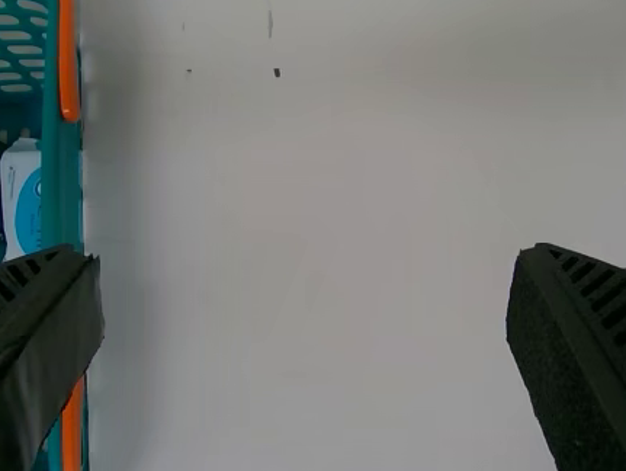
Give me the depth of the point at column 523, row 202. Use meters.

It's about 0.364 meters away.

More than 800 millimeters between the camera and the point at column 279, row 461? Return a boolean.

False

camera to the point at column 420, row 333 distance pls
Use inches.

Its depth is about 13.9 inches.

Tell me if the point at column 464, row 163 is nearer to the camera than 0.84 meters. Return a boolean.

True

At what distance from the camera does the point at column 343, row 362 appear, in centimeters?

About 35.0 centimeters.

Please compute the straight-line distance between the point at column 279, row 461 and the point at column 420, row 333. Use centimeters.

Approximately 11.3 centimeters.

